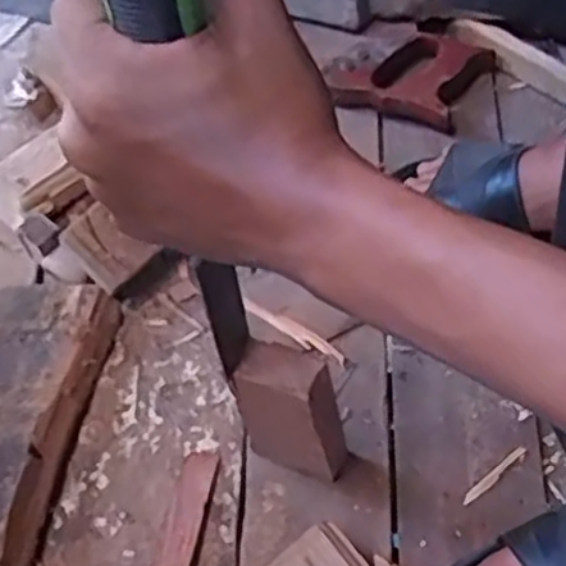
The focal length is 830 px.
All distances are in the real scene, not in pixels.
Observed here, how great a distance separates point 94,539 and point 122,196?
325 millimetres

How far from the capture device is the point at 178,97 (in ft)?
1.010

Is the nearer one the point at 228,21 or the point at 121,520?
the point at 228,21

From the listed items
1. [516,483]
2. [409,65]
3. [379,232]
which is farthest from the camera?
[409,65]

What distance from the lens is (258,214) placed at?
1.070ft

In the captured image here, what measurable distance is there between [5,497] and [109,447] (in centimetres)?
8.0

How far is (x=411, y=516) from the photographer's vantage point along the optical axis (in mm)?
545

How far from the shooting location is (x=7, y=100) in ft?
2.727

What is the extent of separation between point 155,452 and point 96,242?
0.168 metres

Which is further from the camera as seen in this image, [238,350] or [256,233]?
[238,350]

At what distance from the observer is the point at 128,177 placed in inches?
12.92

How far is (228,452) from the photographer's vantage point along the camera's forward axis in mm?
600

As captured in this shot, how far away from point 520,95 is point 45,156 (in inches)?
16.46

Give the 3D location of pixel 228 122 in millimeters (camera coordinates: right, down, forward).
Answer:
(-17, -55, 313)

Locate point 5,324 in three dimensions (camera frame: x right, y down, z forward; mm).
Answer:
(-202, 35, 661)

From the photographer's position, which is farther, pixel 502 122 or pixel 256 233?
pixel 502 122

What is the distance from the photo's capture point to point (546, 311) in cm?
27.1

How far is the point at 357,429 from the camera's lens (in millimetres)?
592

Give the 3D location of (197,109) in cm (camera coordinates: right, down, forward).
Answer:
(-2.8, -5.8, 30.9)

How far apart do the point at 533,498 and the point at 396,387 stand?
13.0 centimetres

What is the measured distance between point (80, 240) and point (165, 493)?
207mm

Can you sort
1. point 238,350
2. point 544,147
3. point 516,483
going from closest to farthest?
point 238,350, point 516,483, point 544,147

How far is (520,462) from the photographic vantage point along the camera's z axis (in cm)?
55.3
